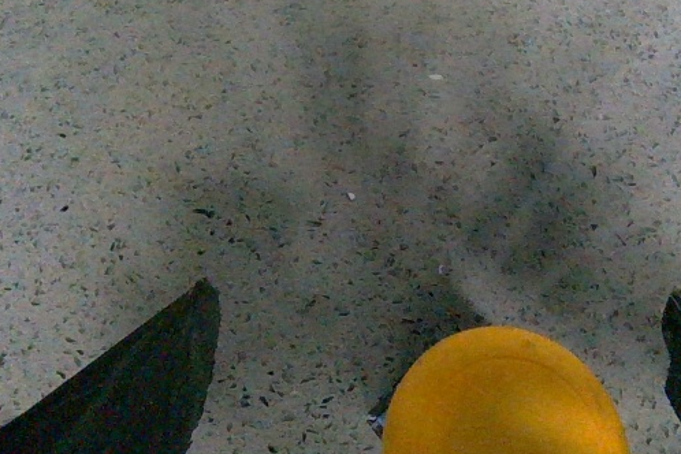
How far apart are the fingertips and the yellow button near 506,428 (millimetres)?
about 30 mm
